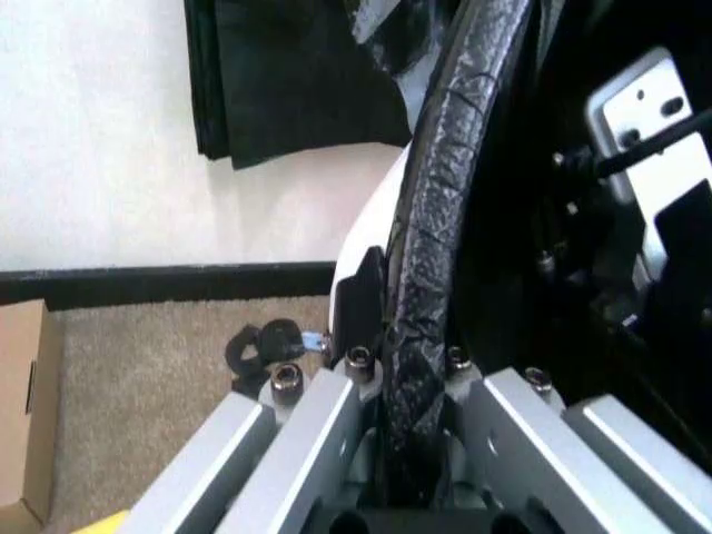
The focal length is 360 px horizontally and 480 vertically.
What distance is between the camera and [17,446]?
335 mm

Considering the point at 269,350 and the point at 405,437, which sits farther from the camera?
the point at 269,350

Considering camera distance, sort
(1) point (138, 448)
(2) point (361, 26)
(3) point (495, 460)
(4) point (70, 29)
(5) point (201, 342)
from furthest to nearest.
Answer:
(5) point (201, 342) → (1) point (138, 448) → (4) point (70, 29) → (2) point (361, 26) → (3) point (495, 460)

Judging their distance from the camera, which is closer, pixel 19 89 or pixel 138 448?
pixel 19 89

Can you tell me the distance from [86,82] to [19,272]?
22.5 centimetres

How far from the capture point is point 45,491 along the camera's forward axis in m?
0.355

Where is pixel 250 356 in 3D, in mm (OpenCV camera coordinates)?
(-148, 93, 509)

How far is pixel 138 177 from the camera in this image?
16.74 inches

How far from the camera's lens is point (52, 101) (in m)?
0.361

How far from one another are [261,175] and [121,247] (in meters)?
0.198

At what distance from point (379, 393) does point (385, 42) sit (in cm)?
23.3

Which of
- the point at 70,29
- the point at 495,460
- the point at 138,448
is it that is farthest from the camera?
the point at 138,448

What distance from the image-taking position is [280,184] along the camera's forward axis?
48.5 centimetres

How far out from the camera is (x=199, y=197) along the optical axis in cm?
46.2

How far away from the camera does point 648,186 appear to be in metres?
0.153

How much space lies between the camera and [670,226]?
15.8 cm

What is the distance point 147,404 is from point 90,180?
210 millimetres

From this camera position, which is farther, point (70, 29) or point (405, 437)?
point (70, 29)

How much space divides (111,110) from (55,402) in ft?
0.848

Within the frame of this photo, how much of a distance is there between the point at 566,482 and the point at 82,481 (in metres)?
0.479

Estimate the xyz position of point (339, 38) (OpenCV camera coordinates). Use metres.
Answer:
(-0.015, -0.171, 0.354)

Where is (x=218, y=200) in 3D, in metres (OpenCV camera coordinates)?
(-0.180, -0.068, 0.472)

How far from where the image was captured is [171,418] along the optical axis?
43.8 cm
